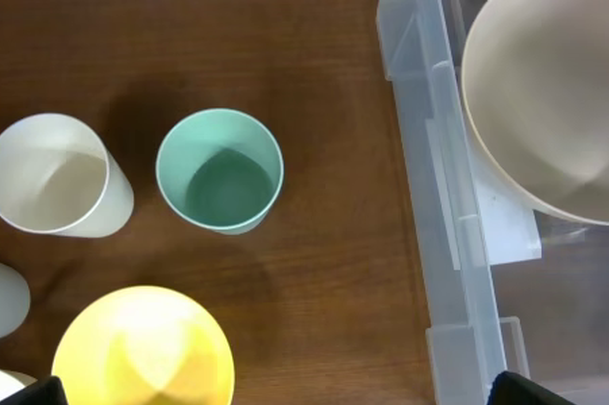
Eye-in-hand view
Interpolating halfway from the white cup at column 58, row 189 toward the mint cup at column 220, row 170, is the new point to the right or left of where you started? right
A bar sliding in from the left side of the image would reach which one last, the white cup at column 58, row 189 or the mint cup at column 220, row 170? the mint cup
